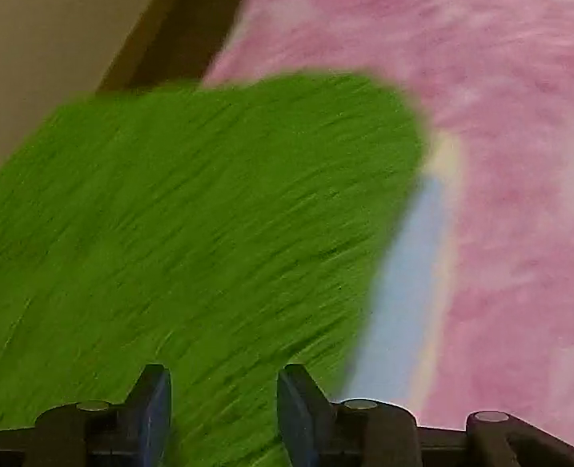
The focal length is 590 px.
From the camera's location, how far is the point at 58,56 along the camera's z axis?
3.903 ft

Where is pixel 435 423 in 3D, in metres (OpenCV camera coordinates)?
(0.075, 0.092, 0.276)

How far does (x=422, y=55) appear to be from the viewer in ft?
1.339

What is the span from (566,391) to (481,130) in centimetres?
17.1

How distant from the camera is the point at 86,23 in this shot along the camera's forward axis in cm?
123.7

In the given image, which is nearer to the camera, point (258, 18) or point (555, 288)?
point (555, 288)

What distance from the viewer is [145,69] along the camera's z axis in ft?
4.469

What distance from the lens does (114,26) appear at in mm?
1310

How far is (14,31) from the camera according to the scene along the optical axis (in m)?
1.081

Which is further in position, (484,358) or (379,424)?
(484,358)

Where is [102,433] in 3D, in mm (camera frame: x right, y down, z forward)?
(-29, 33, 90)

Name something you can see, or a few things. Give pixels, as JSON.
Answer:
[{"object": "light blue folded cloth", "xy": [409, 290]}]

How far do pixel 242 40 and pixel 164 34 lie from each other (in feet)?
3.313

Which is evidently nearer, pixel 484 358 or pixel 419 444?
pixel 419 444

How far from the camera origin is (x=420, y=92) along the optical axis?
39.1 cm

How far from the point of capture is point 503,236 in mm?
318

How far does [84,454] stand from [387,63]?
385mm

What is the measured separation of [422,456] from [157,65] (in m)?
1.375
